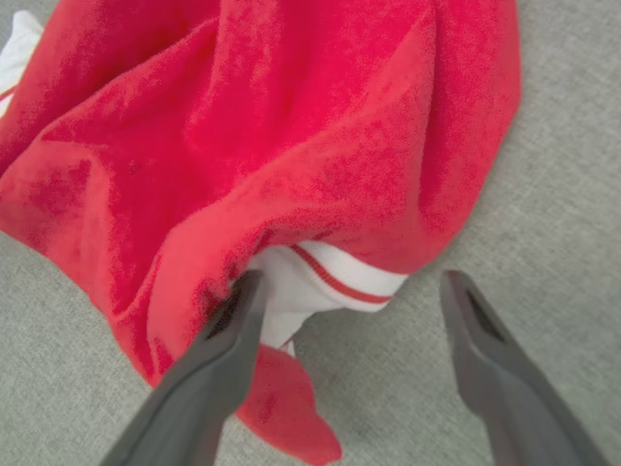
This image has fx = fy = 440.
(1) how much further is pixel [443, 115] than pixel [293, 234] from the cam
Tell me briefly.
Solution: Pixel [443, 115] is farther by 3.6 cm.
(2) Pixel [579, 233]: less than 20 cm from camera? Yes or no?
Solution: yes
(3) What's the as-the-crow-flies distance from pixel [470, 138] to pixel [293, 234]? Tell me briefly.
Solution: roughly 7.3 cm
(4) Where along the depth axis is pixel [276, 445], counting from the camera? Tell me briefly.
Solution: Roughly 13.2 cm.
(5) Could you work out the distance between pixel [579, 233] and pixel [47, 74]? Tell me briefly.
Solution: I'd say 19.7 cm.
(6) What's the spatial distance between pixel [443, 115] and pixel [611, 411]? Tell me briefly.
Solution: Straight line: 10.8 cm.
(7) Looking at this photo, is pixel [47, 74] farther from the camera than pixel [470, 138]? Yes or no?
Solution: yes
